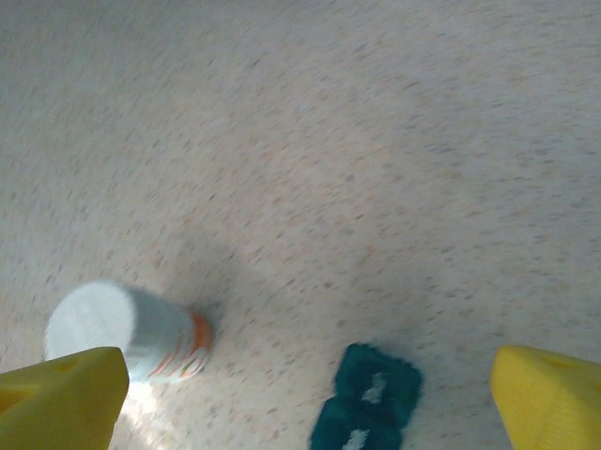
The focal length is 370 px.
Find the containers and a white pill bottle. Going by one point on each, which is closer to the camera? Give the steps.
Containers: pixel (368, 405), depth ≈ 17.7 cm
White pill bottle: pixel (130, 332), depth ≈ 14.7 cm
Comparison: 14.7 < 17.7
Answer: white pill bottle
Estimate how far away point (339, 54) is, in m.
0.293
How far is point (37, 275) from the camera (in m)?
0.260
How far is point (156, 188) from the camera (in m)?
0.272
